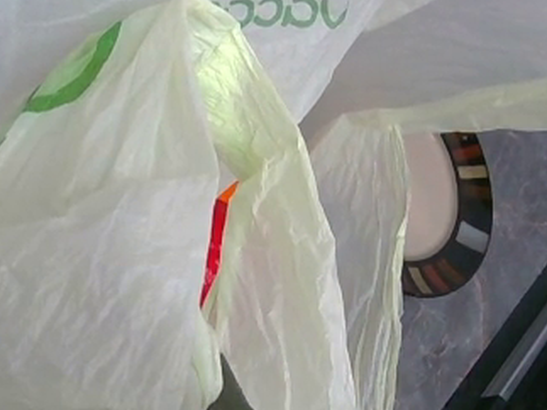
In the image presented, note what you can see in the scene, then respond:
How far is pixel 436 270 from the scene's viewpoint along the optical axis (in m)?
0.555

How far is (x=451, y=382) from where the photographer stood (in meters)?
0.558

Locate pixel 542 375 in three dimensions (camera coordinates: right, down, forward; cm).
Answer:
(24.3, 15.5, 61.4)

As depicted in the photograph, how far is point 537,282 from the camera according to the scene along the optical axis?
67.7cm

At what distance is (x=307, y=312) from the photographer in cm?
16.7

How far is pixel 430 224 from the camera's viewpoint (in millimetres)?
583

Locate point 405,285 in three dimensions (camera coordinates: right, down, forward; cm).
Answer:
(10.2, 6.3, 52.5)

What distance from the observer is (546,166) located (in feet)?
2.454

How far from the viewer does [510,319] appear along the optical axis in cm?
63.3

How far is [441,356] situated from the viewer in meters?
0.559

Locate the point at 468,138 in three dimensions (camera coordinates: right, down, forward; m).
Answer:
(0.174, -0.058, 0.630)

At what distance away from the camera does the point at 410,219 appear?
570 millimetres
